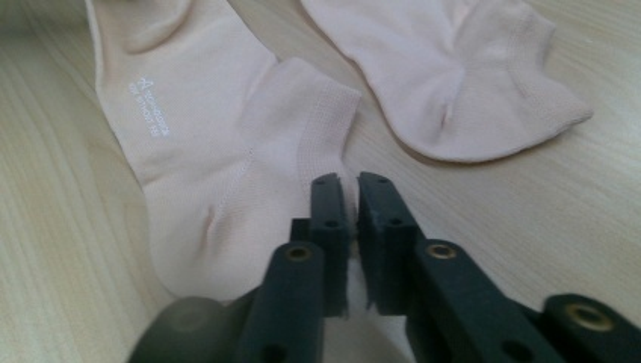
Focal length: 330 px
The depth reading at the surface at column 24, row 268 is 12.1 centimeters.
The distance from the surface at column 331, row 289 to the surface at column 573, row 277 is 8.4 centimeters.
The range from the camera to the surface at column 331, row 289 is 7.8 centimeters.
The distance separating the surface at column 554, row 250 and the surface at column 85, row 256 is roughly 16.8 centimeters.
